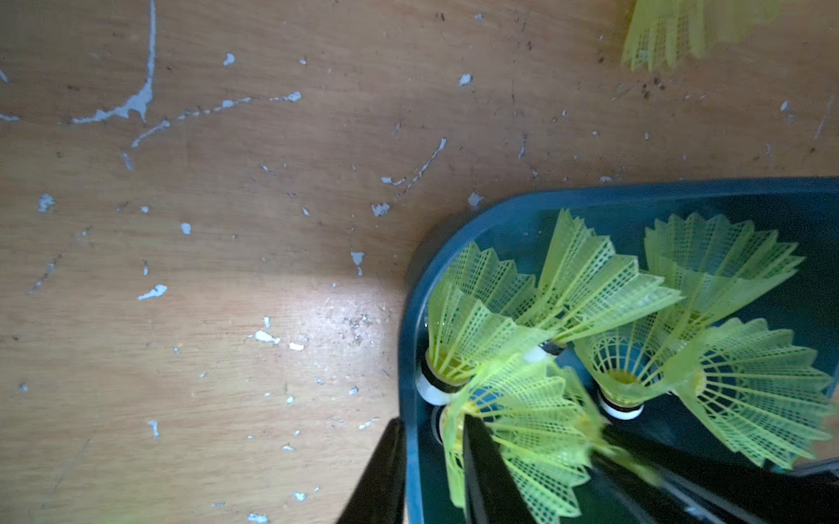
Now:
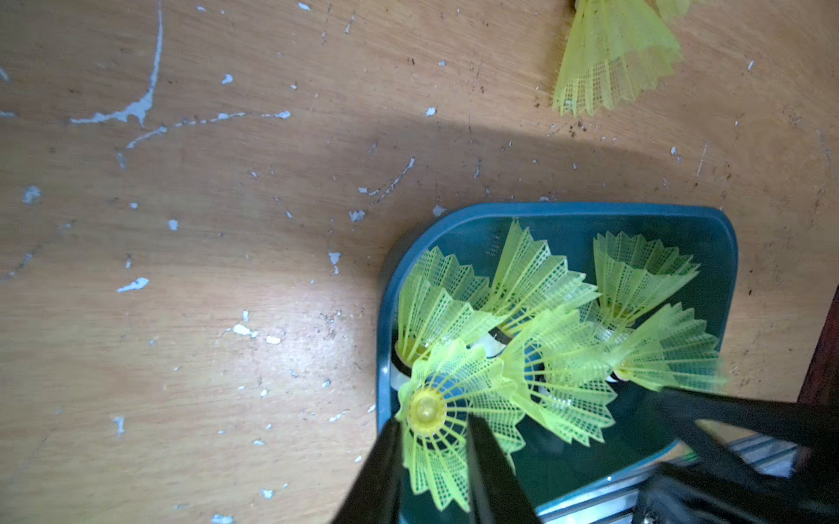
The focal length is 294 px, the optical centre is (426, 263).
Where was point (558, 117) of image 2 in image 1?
[627, 73]
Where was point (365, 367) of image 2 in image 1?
[394, 374]
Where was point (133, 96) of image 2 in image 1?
[132, 88]
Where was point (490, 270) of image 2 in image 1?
[535, 264]
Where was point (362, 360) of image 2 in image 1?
[391, 367]
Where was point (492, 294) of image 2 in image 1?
[539, 295]
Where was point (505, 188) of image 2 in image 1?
[557, 168]
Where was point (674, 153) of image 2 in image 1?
[785, 110]
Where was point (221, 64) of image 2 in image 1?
[221, 42]
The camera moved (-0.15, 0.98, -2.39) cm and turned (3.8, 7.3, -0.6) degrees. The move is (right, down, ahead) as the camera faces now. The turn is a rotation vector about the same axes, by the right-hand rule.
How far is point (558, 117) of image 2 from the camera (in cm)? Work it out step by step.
In image 1: (627, 73)
Lens distortion: small, but non-square pixels can throw off triangulation
Depth ≈ 20.4 cm
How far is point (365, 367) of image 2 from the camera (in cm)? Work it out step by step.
In image 1: (394, 374)
Lens distortion: small
With the camera's turn undone = (394, 374) rotated by (-3.8, -7.3, 0.6) degrees = (353, 399)
Disparity in y = 399 − 367 = 32 px
Pixels from centre = 399 − 263 = 136 px
Depth = (focal length × move down − pixels from centre × move ahead) ÷ disparity = (294 × 0.98 − 136 × (-2.39)) ÷ 32 = (288.12 − (-325.04)) ÷ 32 = 613.16 ÷ 32 = 19.2 cm
